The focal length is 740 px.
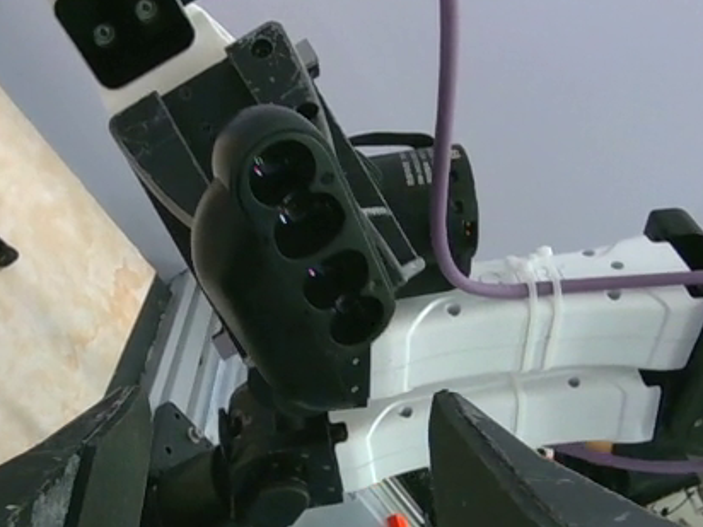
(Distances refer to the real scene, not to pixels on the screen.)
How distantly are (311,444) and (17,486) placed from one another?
341 millimetres

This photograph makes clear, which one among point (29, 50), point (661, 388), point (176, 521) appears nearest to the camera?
point (661, 388)

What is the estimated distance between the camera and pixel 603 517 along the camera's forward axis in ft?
0.293

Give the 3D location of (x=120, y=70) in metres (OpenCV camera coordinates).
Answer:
(-0.087, -0.072, 0.275)

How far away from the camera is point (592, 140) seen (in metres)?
0.712

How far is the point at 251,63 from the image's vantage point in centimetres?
25.5

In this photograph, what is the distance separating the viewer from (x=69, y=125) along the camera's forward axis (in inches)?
26.76

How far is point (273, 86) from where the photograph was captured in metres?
0.251

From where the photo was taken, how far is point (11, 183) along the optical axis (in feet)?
1.805

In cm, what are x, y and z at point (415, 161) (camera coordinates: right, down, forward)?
(2.9, -4.7, 35.3)

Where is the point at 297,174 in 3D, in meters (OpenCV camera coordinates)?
(-0.011, -0.018, 0.152)

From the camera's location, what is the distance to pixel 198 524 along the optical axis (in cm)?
46.2

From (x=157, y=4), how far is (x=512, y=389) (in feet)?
0.919

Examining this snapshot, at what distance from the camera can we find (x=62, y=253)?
1.845 ft

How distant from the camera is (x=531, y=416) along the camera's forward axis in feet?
1.417

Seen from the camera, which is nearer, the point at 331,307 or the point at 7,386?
the point at 331,307

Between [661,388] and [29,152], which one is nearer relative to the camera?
[661,388]

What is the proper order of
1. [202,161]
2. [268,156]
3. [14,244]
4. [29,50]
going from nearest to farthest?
[268,156]
[202,161]
[14,244]
[29,50]

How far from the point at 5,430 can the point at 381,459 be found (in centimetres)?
22.5

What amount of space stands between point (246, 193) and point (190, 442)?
1.504 feet

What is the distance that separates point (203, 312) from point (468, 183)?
0.445m

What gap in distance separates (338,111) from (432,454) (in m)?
0.573

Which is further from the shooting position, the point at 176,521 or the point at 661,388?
the point at 176,521
